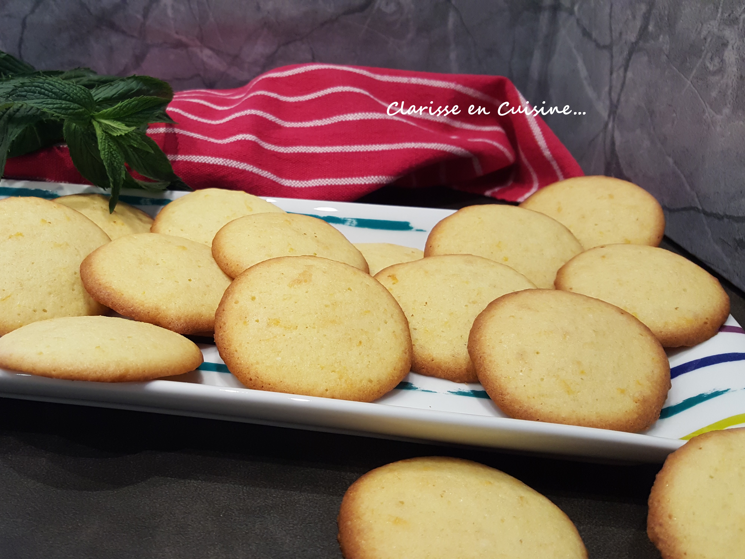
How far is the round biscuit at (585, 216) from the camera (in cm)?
40.7
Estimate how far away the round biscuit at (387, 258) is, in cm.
39.2
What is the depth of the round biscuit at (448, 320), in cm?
34.1
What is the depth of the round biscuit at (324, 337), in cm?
31.5
